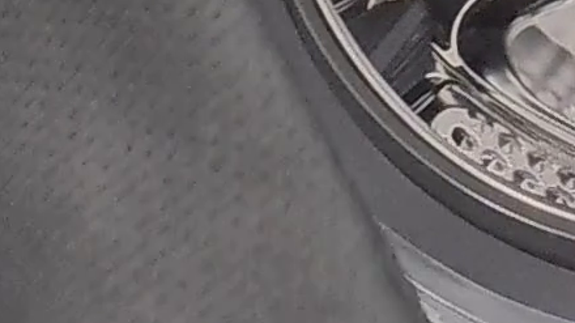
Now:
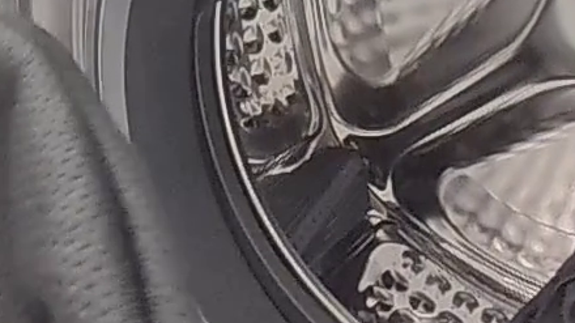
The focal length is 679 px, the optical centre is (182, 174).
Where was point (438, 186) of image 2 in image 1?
[506, 37]
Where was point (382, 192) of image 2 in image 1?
[445, 52]
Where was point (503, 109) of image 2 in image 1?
out of view
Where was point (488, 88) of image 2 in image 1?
out of view
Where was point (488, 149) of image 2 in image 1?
out of view
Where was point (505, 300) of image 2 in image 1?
out of view
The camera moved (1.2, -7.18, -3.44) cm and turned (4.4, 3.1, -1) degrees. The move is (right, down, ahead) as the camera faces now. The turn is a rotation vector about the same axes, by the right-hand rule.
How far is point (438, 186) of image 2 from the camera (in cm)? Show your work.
In image 1: (506, 37)
Lens distortion: too large to triangulate
Depth by eye ~ 54.0 cm
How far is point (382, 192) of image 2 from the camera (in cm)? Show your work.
In image 1: (445, 52)
Lens distortion: too large to triangulate
Depth by eye ~ 56.9 cm
